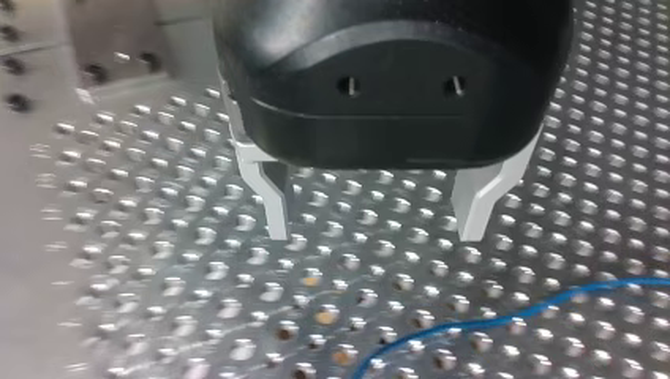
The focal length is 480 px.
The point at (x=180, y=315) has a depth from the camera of twenty-one centimetres.
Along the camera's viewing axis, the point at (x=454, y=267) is twenty-four centimetres out.
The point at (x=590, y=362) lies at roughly twenty-two centimetres from the camera.
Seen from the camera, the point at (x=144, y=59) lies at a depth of twenty-nine centimetres.
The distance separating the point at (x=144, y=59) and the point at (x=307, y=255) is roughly sixteen centimetres.
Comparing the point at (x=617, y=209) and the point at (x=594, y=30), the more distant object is the point at (x=594, y=30).
